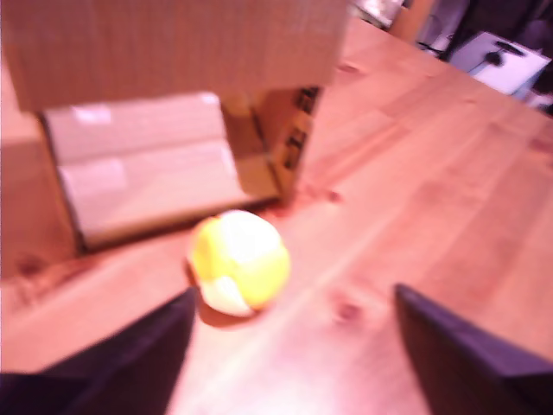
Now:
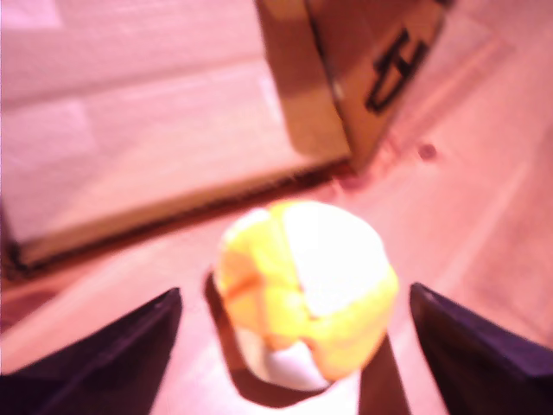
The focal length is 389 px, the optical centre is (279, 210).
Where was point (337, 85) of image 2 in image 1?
[269, 154]
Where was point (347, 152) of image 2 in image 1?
[276, 193]
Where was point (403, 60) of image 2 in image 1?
[297, 141]
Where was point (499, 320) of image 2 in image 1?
[363, 292]
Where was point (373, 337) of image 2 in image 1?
[273, 283]
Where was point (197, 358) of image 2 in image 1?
hidden
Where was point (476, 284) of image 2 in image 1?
[351, 272]
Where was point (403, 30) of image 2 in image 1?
[295, 126]
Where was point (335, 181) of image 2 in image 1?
[269, 211]
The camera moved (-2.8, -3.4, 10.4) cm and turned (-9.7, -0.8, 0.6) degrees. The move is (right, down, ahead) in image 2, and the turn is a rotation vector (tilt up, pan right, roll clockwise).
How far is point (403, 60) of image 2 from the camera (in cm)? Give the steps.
In image 1: (297, 141)
Lens distortion: small
Corrected for the turn = (297, 141) rotated by (9.7, 0.8, -0.6) degrees = (302, 70)
Shift in x = 302 − 403 = -101 px
Pixels from centre = 302 − 279 = 23 px
Depth = (focal length × move right − pixels from centre × move ahead) / shift = (389 × (-2.8) − 23 × 10.4) / (-101) = (-1089.2 − 239.2) / (-101) = -1328.4 / (-101) = 13.2 cm
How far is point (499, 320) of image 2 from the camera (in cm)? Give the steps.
In image 1: (363, 292)
Lens distortion: small
Corrected for the turn = (363, 292) rotated by (9.7, 0.8, -0.6) degrees = (367, 224)
Shift in x = 367 − 499 = -132 px
Pixels from centre = 367 − 279 = 88 px
Depth = (focal length × move right − pixels from centre × move ahead) / shift = (389 × (-2.8) − 88 × 10.4) / (-132) = (-1089.2 − 915.2) / (-132) = -2004.4 / (-132) = 15.2 cm
